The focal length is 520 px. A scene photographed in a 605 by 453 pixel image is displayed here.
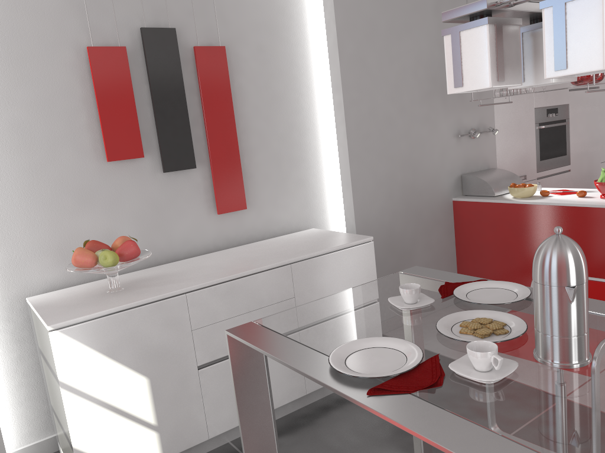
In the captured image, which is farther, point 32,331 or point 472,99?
point 472,99

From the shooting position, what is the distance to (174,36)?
2975 millimetres

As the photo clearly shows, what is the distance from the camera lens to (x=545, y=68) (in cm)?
86

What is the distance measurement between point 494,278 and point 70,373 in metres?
3.09

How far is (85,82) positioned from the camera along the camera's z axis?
2.78 m

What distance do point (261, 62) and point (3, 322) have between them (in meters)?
2.11

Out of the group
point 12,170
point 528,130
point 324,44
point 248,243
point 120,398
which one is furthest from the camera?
point 528,130

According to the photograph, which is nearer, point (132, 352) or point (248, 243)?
point (132, 352)

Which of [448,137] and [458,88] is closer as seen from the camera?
[458,88]

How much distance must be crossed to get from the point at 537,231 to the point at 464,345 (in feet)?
9.08

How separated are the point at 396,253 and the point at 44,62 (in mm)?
2592

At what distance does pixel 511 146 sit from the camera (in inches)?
183

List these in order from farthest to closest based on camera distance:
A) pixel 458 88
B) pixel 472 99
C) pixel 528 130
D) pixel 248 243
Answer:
pixel 528 130 > pixel 472 99 > pixel 248 243 > pixel 458 88

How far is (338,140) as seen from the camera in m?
3.64

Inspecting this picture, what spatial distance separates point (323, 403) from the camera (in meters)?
3.01

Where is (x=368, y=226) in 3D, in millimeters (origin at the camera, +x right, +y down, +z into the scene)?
(474, -2, 3740)

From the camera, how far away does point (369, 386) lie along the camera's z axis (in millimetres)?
1091

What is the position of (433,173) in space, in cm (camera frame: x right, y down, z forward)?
(102, -42, 408)

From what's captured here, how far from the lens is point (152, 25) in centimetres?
296

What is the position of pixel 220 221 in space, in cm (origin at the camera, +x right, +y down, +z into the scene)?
(-52, -3, 330)

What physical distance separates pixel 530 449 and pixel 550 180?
4742 millimetres

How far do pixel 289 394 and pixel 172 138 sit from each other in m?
1.59

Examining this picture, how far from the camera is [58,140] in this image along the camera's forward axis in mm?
2729
